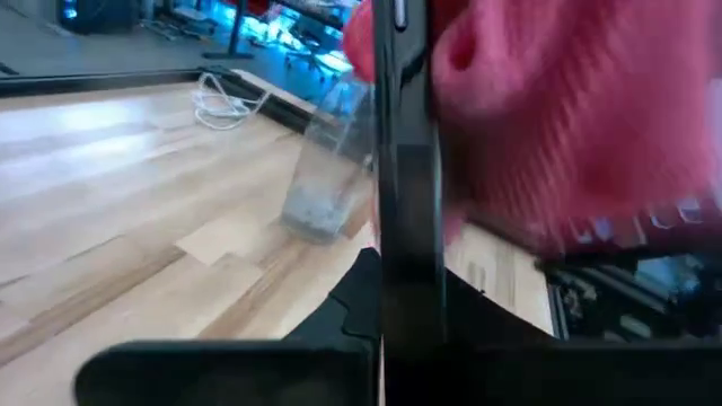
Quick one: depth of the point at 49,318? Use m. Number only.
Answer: 0.250
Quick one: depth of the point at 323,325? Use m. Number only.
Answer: 0.063
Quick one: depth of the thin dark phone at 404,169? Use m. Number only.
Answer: 0.070
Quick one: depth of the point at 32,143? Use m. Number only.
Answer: 0.393
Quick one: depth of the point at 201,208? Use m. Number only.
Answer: 0.406
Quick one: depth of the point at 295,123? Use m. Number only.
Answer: 0.691
